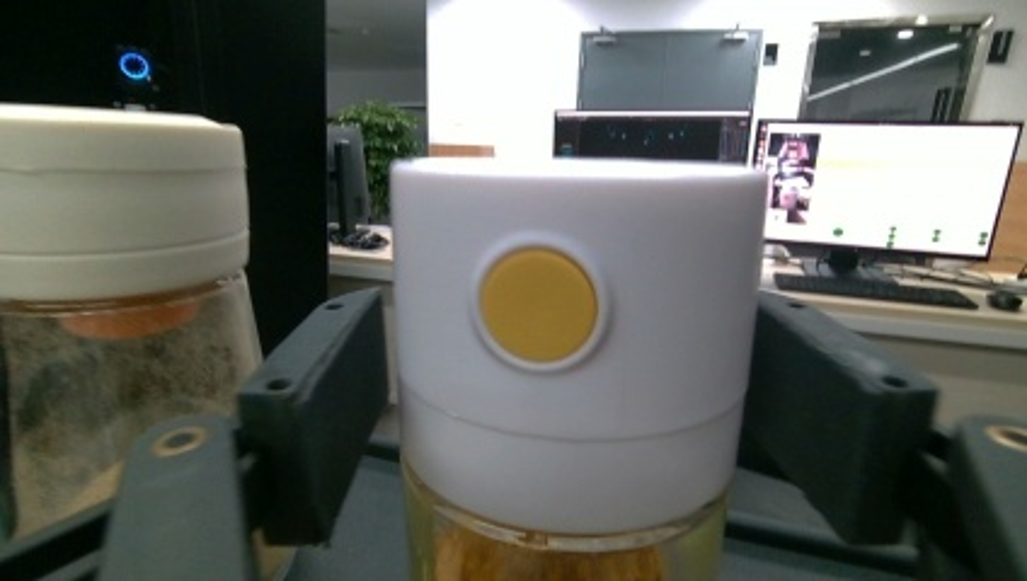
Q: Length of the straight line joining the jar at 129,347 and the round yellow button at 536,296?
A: Close to 4.4 inches.
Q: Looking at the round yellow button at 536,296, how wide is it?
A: About 0.5 inches.
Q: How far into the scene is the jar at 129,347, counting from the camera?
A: Depth: 4.8 inches.
